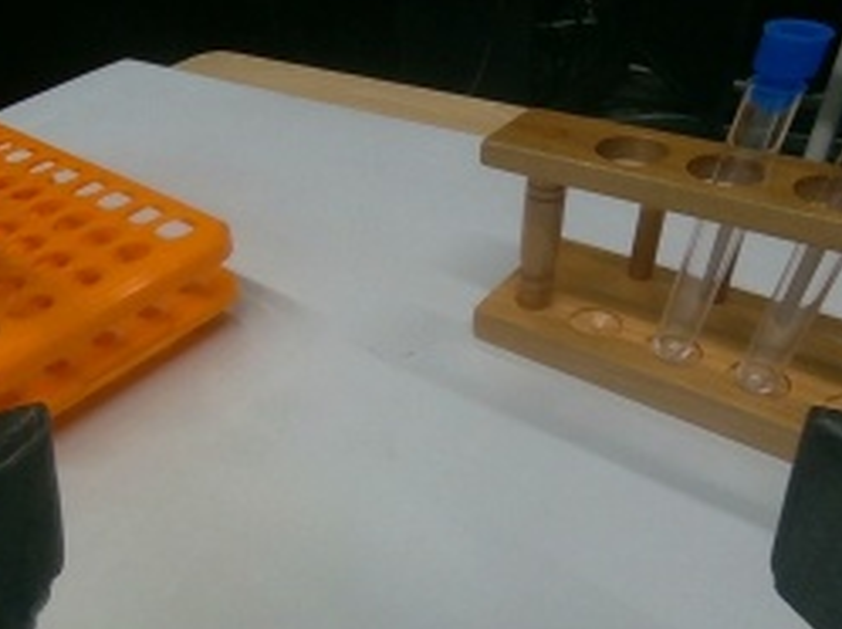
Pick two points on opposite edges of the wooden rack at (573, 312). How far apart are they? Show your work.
Actual size ≈ 9.0 cm
Opposite edges: (747, 440), (799, 161)
Size in pixels = √((799 − 747)² + (440 − 161)²) = 284 px
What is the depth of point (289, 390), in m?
0.294
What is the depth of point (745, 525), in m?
0.225
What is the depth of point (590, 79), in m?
1.882
